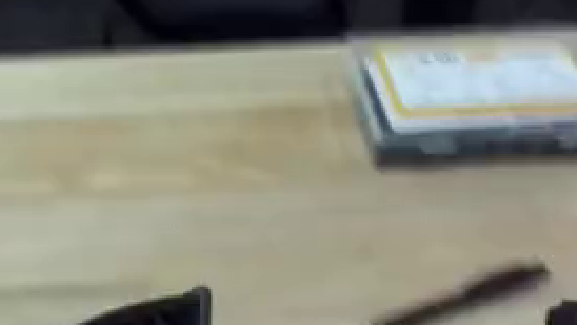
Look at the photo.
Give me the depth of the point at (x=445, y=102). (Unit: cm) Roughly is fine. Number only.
58
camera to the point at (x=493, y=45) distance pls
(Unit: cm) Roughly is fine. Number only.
64
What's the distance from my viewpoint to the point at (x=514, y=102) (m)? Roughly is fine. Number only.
0.58
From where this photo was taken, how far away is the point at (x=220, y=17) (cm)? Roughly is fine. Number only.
157
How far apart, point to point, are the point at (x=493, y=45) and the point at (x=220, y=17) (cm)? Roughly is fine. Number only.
100
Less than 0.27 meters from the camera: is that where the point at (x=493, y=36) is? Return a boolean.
False
